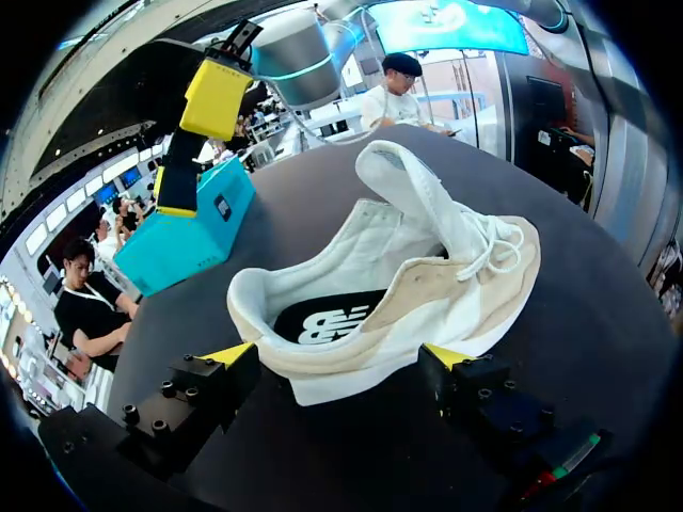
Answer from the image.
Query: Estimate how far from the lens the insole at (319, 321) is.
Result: I'd say 17.5 centimetres.
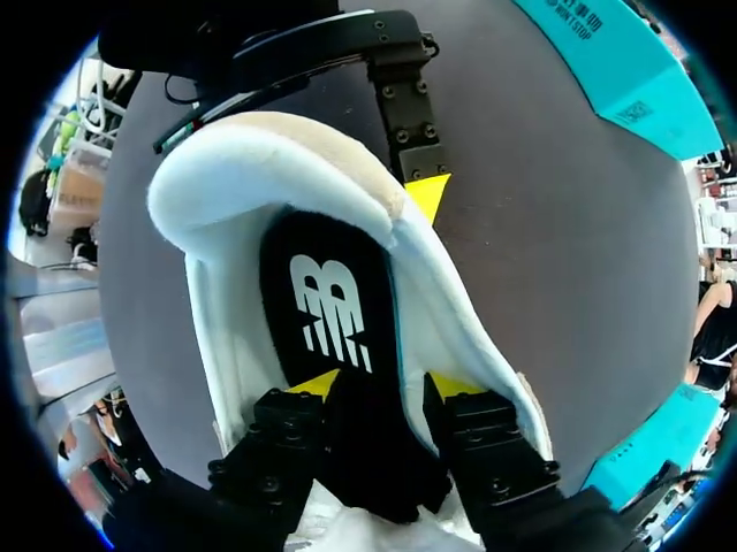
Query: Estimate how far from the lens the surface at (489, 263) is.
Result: I'd say 14.3 centimetres.
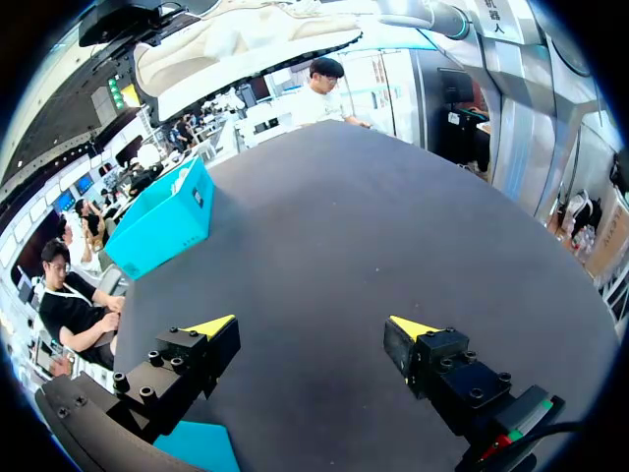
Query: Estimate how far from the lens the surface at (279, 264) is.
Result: I'd say 34.5 centimetres.
